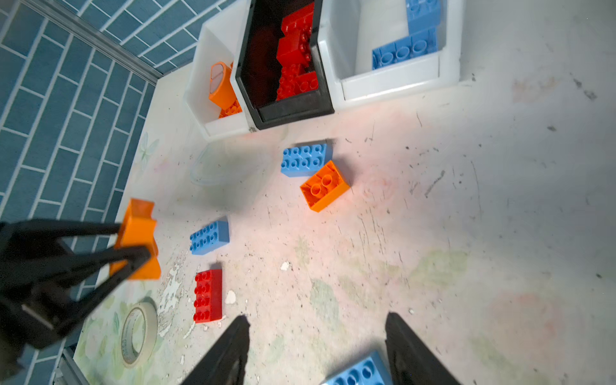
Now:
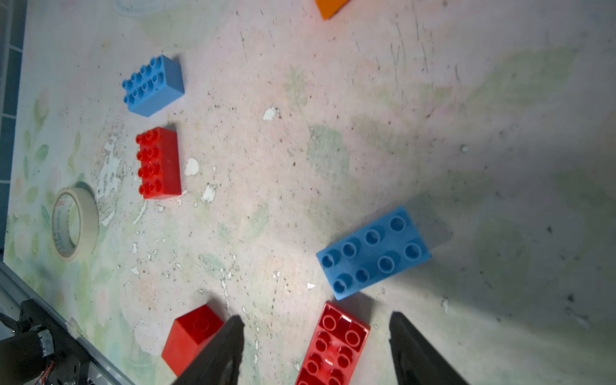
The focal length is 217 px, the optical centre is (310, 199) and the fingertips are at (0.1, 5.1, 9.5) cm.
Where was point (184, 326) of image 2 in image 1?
out of view
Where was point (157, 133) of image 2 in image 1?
[210, 274]
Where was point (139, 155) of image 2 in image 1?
[196, 289]
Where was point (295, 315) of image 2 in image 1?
out of view
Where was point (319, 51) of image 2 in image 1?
[316, 228]
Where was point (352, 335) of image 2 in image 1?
out of view
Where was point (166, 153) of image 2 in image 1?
[214, 287]
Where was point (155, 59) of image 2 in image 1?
[213, 224]
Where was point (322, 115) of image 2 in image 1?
[319, 272]
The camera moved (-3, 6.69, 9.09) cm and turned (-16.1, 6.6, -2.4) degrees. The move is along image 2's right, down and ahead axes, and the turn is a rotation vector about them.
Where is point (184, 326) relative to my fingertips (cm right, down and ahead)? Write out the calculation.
In image 1: out of view, so can't triangulate
Depth by eye ~ 18.1 cm
Right of the camera ~ -10.6 cm
Down from the camera ~ 9.9 cm
From the fingertips = (right, down, depth) - fingertips = (-10.6, 9.9, 18.1) - (0.1, 5.1, 9.5) = (-10.7, 4.8, 8.6) cm
Between the fingers? no
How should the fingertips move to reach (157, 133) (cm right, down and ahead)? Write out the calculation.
In image 1: (210, 274)
Lens distortion: small, but non-square pixels can throw off triangulation
Depth by eye ~ 21.5 cm
Right of the camera ~ -15.3 cm
Down from the camera ~ -6.1 cm
From the fingertips = (right, down, depth) - fingertips = (-15.3, -6.1, 21.5) - (0.1, 5.1, 9.5) = (-15.4, -11.2, 12.0) cm
Between the fingers? no
